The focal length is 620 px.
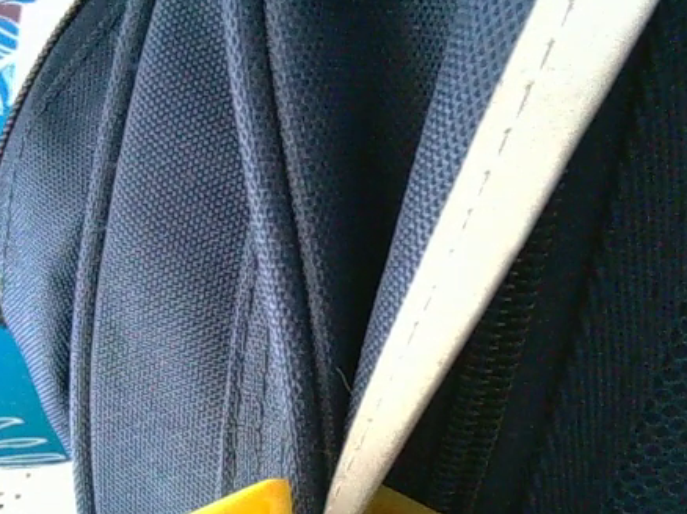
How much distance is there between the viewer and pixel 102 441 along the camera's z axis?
0.127 metres

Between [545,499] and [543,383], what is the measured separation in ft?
0.068

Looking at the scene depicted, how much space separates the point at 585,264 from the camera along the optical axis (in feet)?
0.306

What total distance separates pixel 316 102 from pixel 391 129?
0.043 feet

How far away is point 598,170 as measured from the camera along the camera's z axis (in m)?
0.091

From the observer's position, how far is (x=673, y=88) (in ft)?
0.287

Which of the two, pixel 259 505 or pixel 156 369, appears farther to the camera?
pixel 156 369

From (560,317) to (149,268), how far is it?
7.1cm

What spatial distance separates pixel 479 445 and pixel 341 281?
0.111 feet

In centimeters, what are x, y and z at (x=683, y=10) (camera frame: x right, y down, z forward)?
(4.5, -3.3, 8.5)

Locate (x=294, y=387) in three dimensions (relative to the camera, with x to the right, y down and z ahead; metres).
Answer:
(-0.007, 0.018, 0.085)

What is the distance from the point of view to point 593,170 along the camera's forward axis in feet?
0.296

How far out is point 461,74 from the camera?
0.073 meters

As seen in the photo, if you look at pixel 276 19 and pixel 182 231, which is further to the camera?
pixel 182 231

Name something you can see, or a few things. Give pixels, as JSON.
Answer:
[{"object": "white trim strip", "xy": [505, 166]}]

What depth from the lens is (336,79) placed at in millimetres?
88

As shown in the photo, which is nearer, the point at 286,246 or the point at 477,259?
the point at 477,259

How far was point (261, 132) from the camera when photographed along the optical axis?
0.085 m
